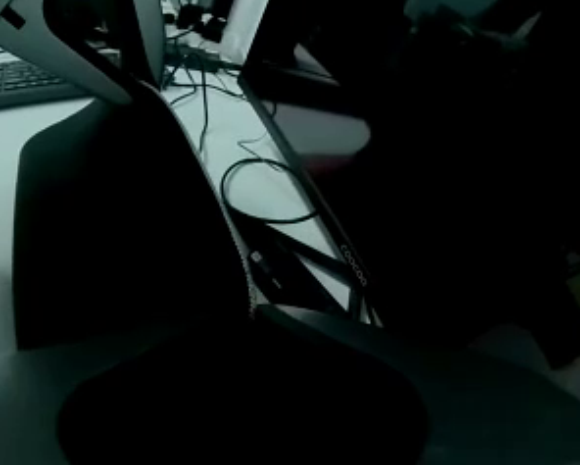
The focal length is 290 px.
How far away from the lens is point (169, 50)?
0.488 meters

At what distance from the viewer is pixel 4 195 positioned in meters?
0.254

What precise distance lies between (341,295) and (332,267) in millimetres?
36

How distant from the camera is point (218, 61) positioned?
539 mm

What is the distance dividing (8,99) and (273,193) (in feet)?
1.420

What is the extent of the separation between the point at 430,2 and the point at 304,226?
319 millimetres

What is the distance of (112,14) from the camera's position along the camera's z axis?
13.0cm

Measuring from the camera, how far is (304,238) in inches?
16.39

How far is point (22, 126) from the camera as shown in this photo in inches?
11.78

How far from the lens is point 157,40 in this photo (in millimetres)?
140

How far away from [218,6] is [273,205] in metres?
0.601

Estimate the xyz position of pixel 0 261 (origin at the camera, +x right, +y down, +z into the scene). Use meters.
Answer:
(-0.288, 0.048, 0.226)

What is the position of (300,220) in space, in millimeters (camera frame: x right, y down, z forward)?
(15, -16, 415)

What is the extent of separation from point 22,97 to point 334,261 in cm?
51.2

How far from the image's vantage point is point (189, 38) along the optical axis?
0.543 m

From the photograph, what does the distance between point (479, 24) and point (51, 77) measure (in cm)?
54.4

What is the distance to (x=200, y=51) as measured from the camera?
526mm

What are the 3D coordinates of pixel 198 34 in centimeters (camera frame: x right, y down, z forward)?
(-21.3, -46.1, 56.9)
